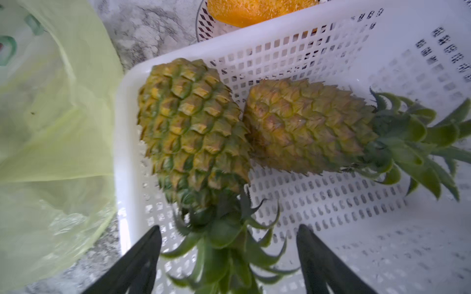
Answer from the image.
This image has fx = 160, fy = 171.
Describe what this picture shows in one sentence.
Two pineapples with green leafy crowns lie in a white plastic basket with holes, beside a pale green plastic bag, with the dark gripper fingers at the bottom of the view.

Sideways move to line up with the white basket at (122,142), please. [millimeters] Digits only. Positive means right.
-102

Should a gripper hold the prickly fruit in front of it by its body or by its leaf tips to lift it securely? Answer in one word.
Body

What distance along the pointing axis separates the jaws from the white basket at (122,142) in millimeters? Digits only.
75

